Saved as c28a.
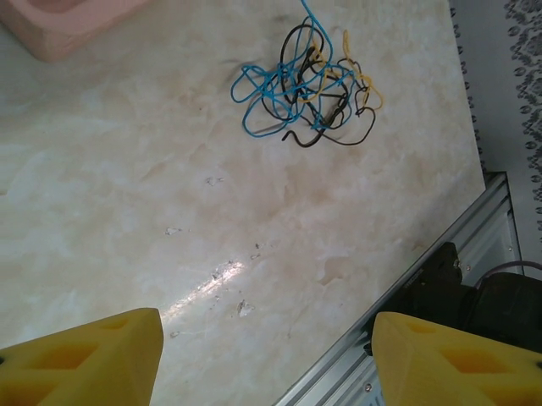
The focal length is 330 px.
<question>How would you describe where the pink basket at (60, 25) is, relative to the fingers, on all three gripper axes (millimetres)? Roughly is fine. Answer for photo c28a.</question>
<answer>89 to the left, 79 up, 90 forward</answer>
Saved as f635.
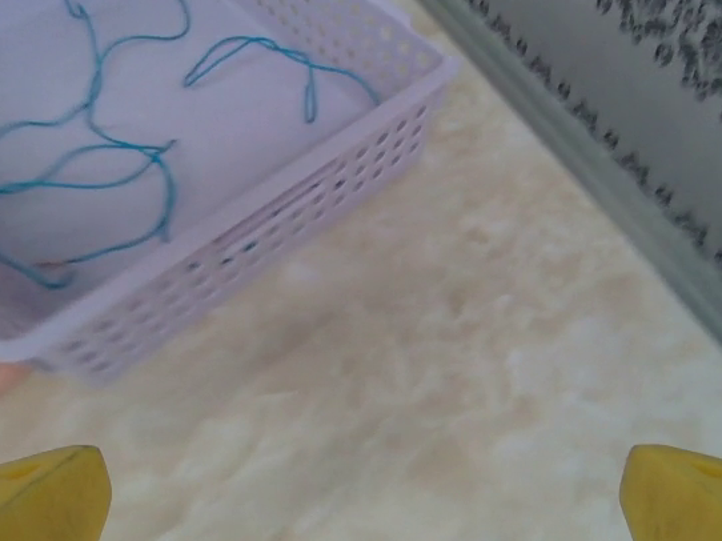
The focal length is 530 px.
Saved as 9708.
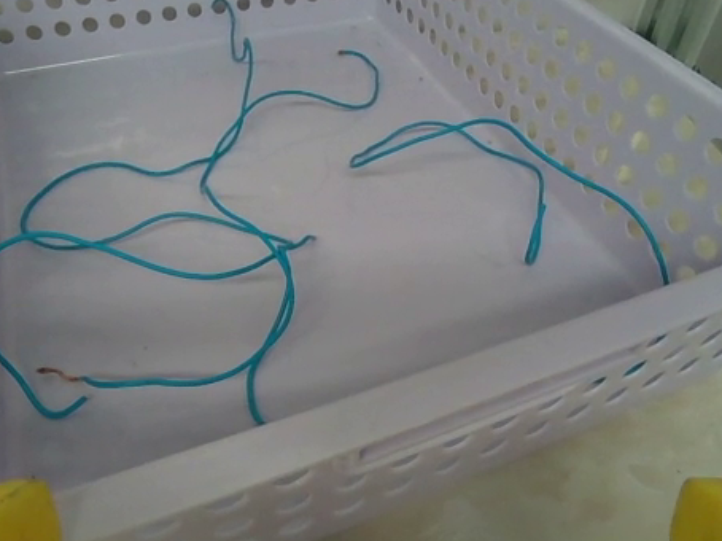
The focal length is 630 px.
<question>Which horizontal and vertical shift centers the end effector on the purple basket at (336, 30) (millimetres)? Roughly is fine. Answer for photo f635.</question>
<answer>16 to the left, 68 up</answer>
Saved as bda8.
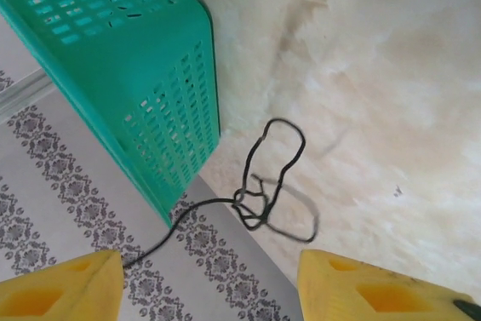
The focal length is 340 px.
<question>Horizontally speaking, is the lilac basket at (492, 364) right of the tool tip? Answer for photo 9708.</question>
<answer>Yes</answer>
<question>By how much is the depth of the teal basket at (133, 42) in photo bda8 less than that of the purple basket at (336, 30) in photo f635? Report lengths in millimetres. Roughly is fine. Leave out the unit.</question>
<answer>148</answer>
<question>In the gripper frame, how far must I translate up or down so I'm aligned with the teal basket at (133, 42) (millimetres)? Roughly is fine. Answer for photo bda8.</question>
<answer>40 up</answer>
